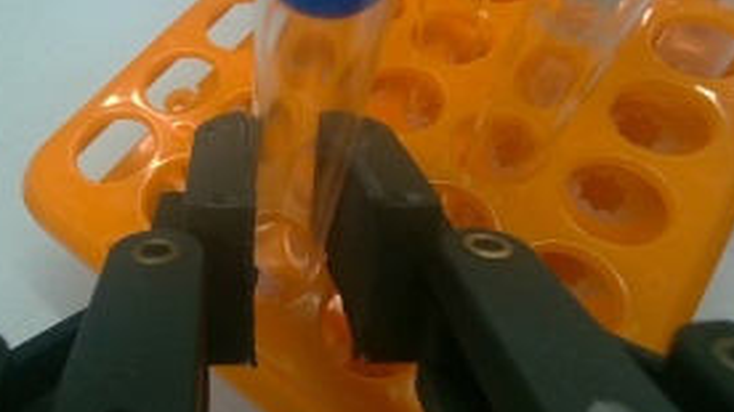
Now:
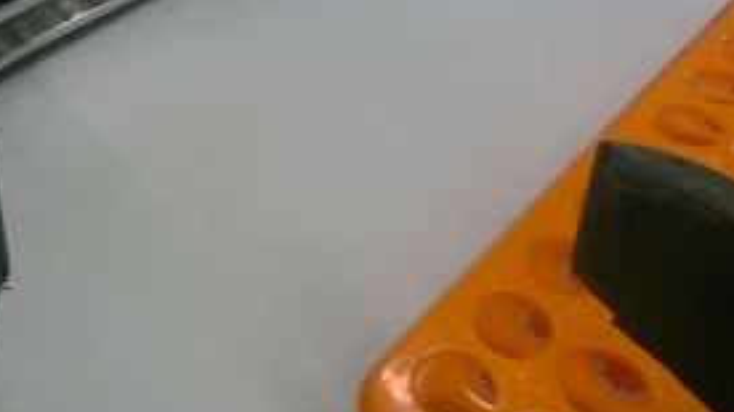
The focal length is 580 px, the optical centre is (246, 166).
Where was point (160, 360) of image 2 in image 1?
out of view
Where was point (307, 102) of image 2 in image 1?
out of view
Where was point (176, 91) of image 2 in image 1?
out of view
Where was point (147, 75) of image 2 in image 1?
out of view
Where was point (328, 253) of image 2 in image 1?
[77, 73]
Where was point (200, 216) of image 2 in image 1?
out of view
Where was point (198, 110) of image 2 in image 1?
out of view
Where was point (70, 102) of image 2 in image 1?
out of view
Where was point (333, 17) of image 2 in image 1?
out of view
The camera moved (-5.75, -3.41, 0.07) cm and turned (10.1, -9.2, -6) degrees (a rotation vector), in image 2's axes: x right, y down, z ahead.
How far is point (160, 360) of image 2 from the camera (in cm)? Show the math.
In image 1: out of view, so can't triangulate
Depth: about 20.8 cm
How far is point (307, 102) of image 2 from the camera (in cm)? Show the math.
In image 1: out of view, so can't triangulate
Depth: about 29.1 cm
